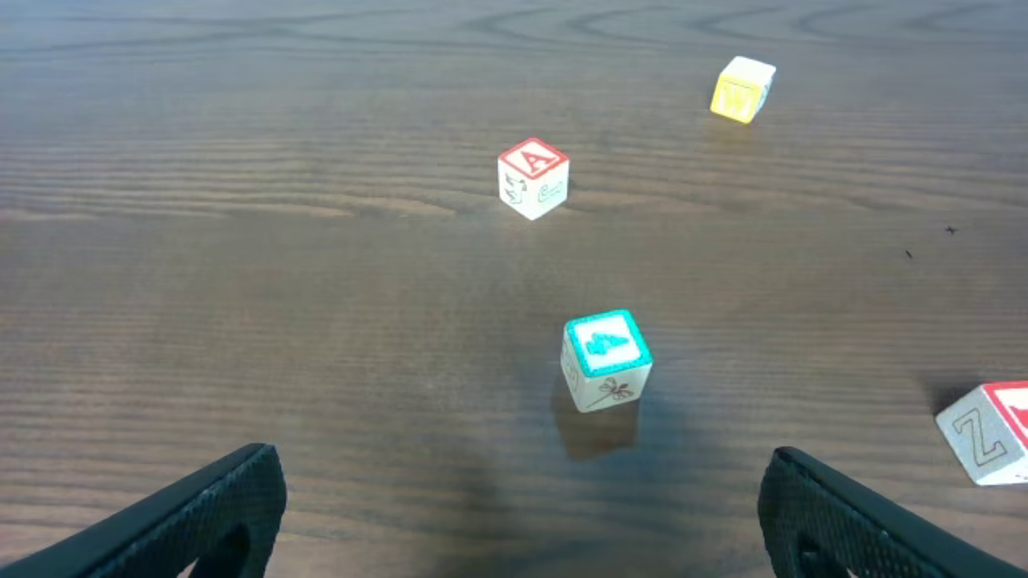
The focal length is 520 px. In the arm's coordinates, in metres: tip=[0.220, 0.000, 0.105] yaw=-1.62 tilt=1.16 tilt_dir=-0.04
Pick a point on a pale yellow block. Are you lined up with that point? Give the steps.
Pale yellow block: pixel (742, 89)
Where the gripper would land if lowered straight down: below the image
Offset right in the image ≈ 0.152 m
Offset up in the image ≈ 0.298 m
Image right, in the arm's axes = (cos(yaw), sin(yaw)) = (cos(-1.62), sin(-1.62)) = (-0.049, -0.999)
Image up, in the arm's axes = (-sin(yaw), cos(yaw)) = (0.999, -0.049)
Move = offset right * image right + offset up * image up = 0.152 * (-0.049, -0.999) + 0.298 * (0.999, -0.049) = (0.290, -0.166) m
Target = tip + move = (0.220, 0.000) + (0.290, -0.166) = (0.510, -0.166) m
Distance to move = sqrt(0.290^2 + (-0.166)^2) = 0.334 m
Lined up (within 0.02 m)? 0.334 >= 0.02, so no
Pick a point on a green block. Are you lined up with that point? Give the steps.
Green block: pixel (606, 360)
Where the gripper would land if lowered straight down: below the image
Offset right in the image ≈ 0.036 m
Offset up in the image ≈ 0.079 m
Image right, in the arm's axes = (cos(yaw), sin(yaw)) = (cos(-1.62), sin(-1.62)) = (-0.049, -0.999)
Image up, in the arm's axes = (-sin(yaw), cos(yaw)) = (0.999, -0.049)
Move = offset right * image right + offset up * image up = 0.036 * (-0.049, -0.999) + 0.079 * (0.999, -0.049) = (0.077, -0.040) m
Target = tip + move = (0.220, 0.000) + (0.077, -0.040) = (0.297, -0.040) m
Distance to move = sqrt(0.077^2 + (-0.040)^2) = 0.087 m
Lined up (within 0.02 m)? 0.087 >= 0.02, so no
